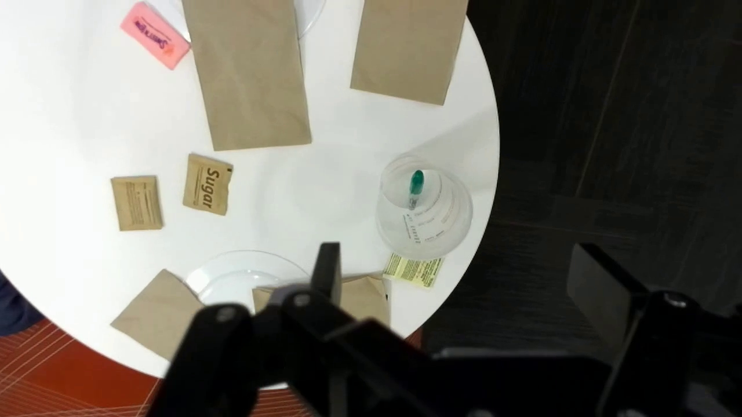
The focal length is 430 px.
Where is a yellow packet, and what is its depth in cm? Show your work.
Position in the image: (414, 270)
Edges: (385, 268), (437, 273)
Size in the image = √((437 − 385)² + (273 − 268)²) = 52 px
Physical size ≈ 6.7 cm
Depth = focal length × physical size / size in the image = 430 × 6.7 / 52 = 55.4 cm
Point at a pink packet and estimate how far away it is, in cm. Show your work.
Position in the image: (156, 35)
Edges: (145, 47), (167, 21)
Size in the image = √((167 − 145)² + (47 − 21)²) = 34 px
Physical size ≈ 3.4 cm
Depth = focal length × physical size / size in the image = 430 × 3.4 / 34 = 43.0 cm
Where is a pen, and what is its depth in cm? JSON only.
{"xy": [415, 182], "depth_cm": 38.5}
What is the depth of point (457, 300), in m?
1.429
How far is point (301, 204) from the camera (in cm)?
49.7
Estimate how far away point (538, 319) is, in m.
1.471
